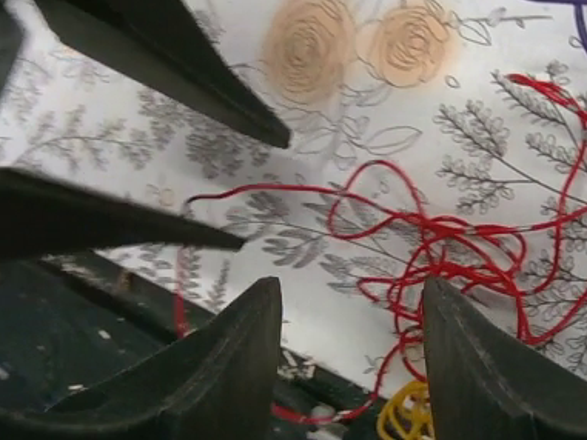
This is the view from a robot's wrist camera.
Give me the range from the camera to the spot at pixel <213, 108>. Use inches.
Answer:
Depth: 6.8in.
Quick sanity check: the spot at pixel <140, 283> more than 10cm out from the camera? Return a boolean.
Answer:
True
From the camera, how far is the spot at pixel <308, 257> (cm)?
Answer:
Maybe 21.8cm.
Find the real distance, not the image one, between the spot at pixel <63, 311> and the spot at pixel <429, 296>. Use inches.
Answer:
Roughly 9.5in in a straight line.
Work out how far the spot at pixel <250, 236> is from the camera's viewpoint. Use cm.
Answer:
Around 23.5cm.
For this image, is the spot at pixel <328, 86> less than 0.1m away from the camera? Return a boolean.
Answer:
False
